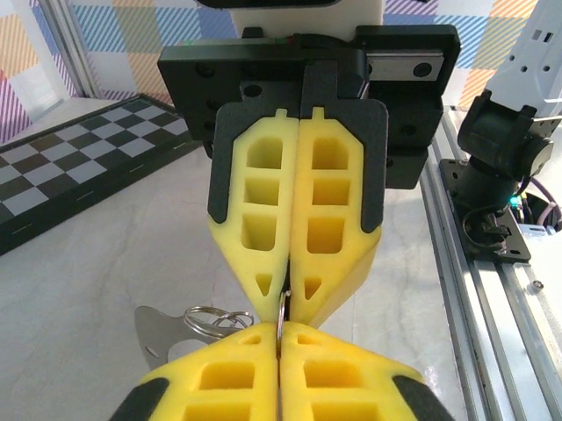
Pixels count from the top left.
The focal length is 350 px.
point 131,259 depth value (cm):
40.1
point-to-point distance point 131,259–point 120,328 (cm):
9.0
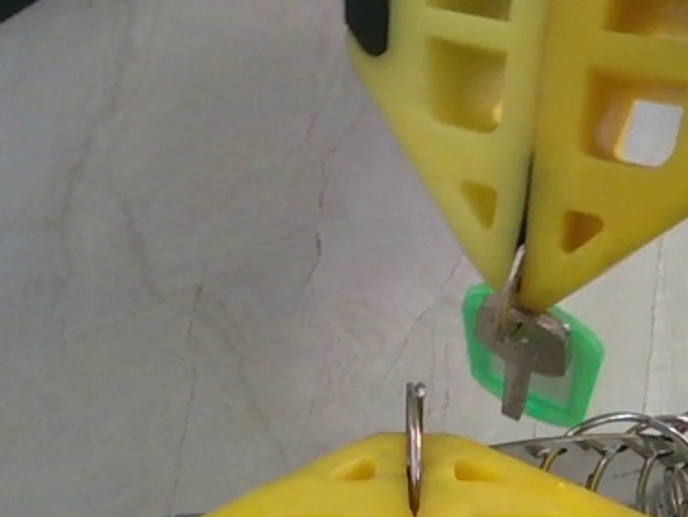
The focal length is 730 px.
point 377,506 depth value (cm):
7.4
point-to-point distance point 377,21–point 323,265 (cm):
23.6
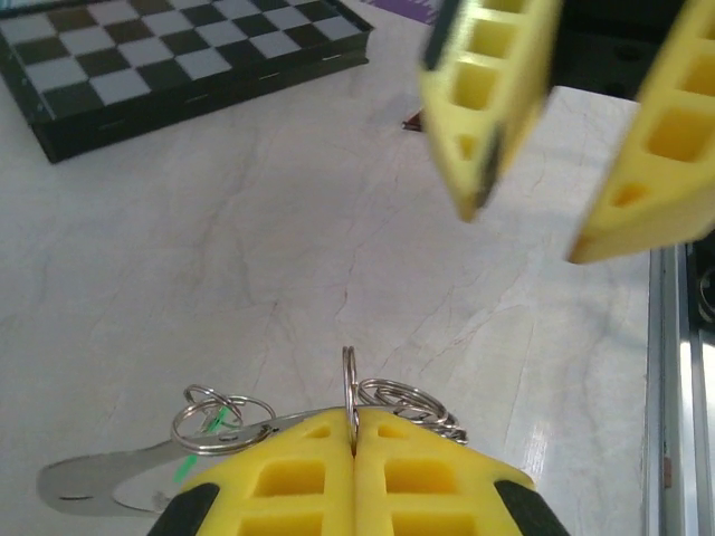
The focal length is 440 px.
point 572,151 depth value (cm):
47.7
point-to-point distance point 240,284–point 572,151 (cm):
38.3
